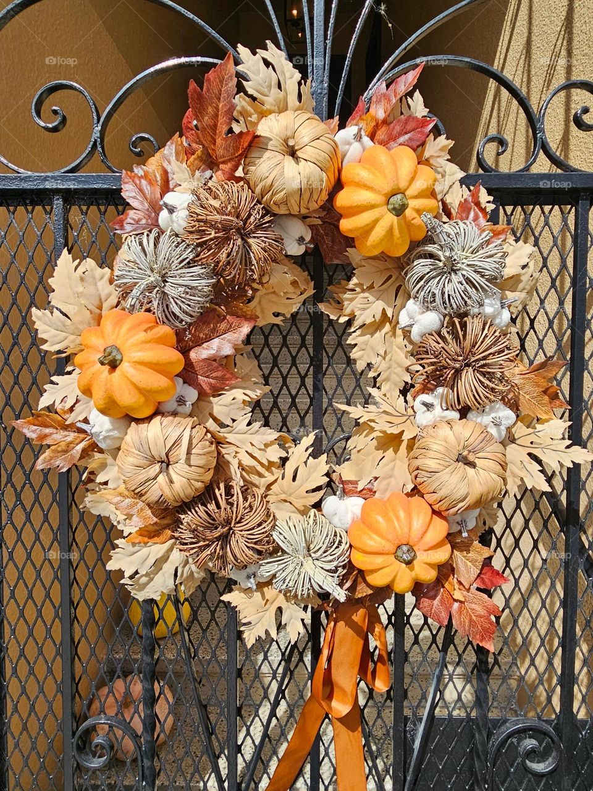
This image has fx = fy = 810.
> how wide would u say the brown twig flower ball at [466, 362] is
Give it in centimeters. Round it. Reply in plain English.
I'd put it at 10 centimeters.
> how wide would u say the white pumpkin at [432, 409] is
Give it in centimeters. Round it. Reply in plain English.
I'd put it at 5 centimeters.
> how wide would u say the small orange pumpkin at [128, 364] is
Give it in centimeters. Round it. Reply in plain English.
I'd put it at 11 centimeters.
> how wide would u say the woven straw pumpkin at [293, 162] is
Give it in centimeters. Round it. Reply in plain English.
I'd put it at 10 centimeters.
> how wide would u say the orange pumpkin at [386, 200] is
Give it in centimeters. Round it. Reply in plain English.
I'd put it at 10 centimeters.
> how wide would u say the orange autumn leaf at [216, 120] is
Give it in centimeters. Round it. Reply in plain English.
I'd put it at 7 centimeters.
